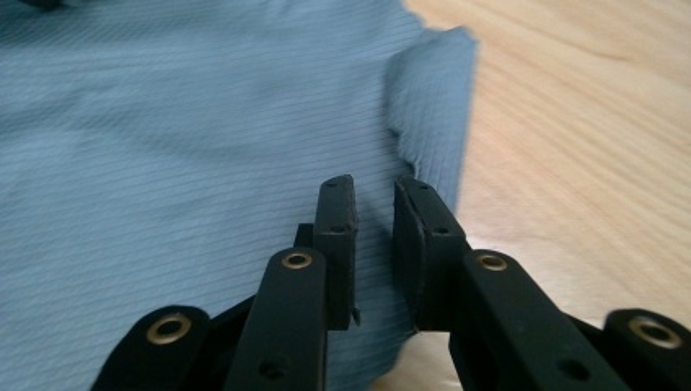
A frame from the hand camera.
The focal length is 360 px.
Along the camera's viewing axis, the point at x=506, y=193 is 4.8in out.
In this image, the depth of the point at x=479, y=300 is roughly 2.4in.
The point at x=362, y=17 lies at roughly 5.8in from the camera.
